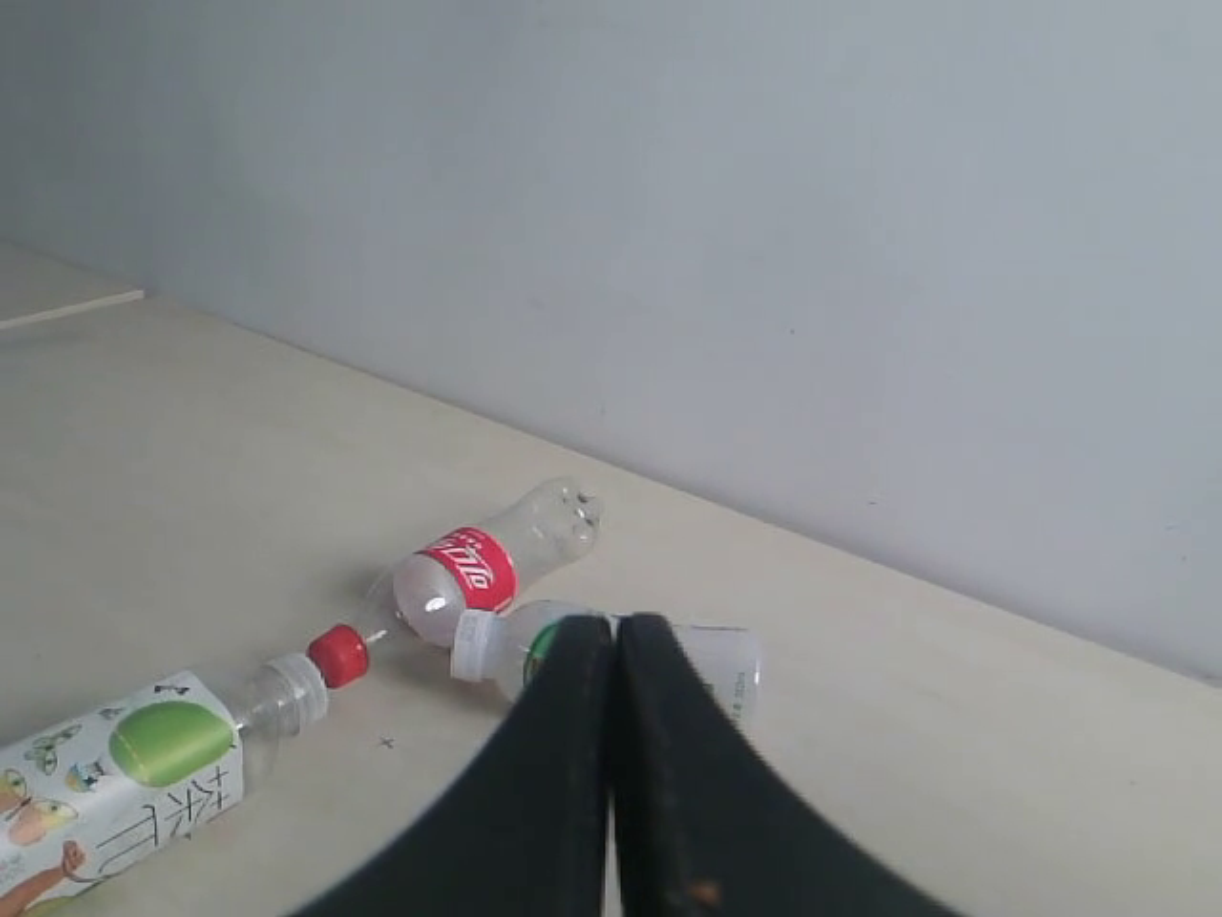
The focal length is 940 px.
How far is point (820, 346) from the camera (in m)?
0.689
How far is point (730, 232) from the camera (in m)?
0.685
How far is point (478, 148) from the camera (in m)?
0.761
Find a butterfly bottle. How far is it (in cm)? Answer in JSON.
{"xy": [125, 778], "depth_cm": 40.9}
